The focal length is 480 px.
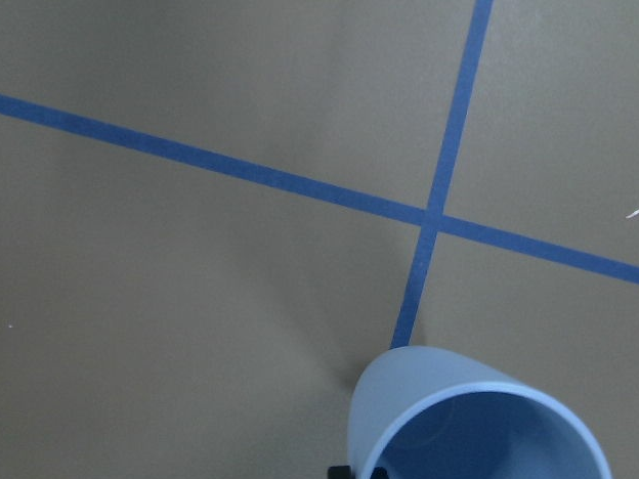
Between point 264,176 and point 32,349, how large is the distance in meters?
0.154

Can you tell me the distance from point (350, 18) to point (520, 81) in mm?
103

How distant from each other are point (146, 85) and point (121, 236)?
82 mm

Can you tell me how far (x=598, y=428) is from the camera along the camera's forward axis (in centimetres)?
27.8

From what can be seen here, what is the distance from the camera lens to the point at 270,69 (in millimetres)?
261

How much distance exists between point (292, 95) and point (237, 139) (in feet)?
0.127

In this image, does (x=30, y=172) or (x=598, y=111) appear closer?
(x=30, y=172)

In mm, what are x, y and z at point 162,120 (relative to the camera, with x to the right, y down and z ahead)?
(-84, -64, 257)

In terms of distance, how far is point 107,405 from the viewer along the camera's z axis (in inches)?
10.11

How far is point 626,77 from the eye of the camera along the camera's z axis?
276 millimetres

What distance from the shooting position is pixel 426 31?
10.50 inches

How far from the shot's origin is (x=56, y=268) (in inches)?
9.99

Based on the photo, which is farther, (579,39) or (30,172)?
(579,39)

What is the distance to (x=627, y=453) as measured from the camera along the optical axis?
28.0 centimetres

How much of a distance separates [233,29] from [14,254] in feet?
0.549

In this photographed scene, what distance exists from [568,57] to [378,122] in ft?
0.388

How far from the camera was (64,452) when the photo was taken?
0.256m

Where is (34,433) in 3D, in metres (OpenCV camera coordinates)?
(-0.152, 0.104, 0.254)

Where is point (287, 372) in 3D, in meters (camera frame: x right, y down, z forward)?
(-0.018, 0.073, 0.264)

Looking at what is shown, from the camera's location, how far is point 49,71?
252 mm

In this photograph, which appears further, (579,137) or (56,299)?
(579,137)
